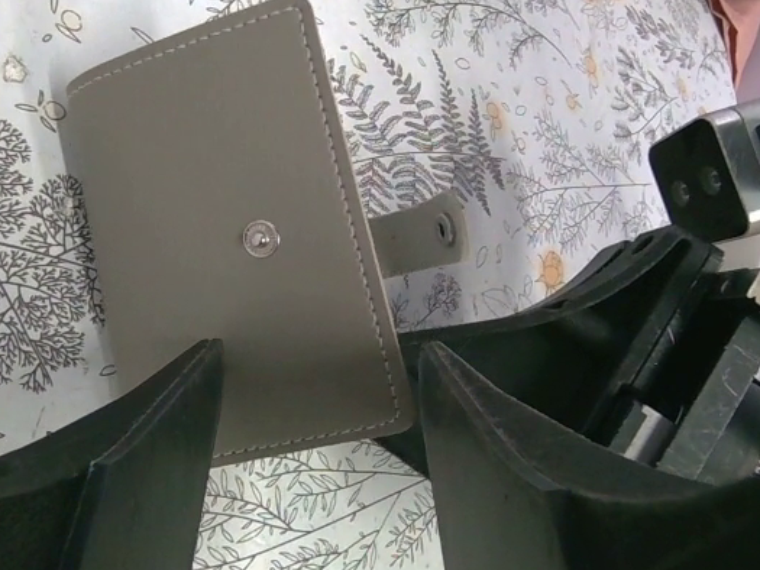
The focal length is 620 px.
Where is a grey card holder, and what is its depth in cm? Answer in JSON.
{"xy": [203, 128], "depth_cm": 14.9}
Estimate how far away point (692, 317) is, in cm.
17.1
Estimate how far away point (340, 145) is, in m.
0.141
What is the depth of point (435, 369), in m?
0.131
